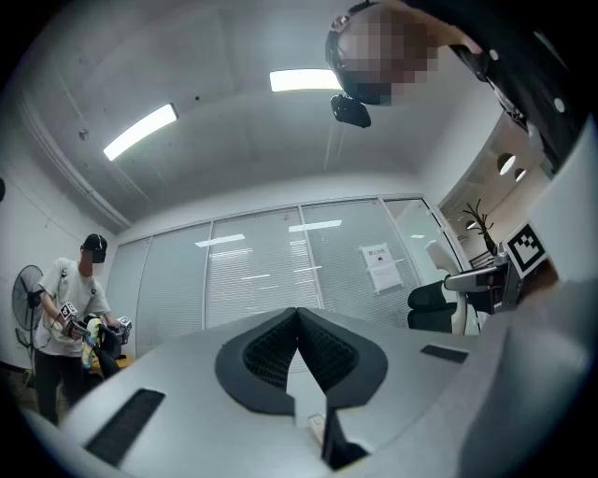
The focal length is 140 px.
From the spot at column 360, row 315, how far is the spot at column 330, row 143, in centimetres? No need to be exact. approx. 197 cm
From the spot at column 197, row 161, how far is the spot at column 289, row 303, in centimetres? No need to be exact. approx. 251 cm
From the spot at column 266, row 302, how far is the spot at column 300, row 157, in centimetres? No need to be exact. approx. 212 cm
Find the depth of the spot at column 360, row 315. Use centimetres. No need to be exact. approx. 105 cm
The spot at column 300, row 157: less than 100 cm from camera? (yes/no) no
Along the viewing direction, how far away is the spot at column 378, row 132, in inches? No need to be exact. approx. 69 in
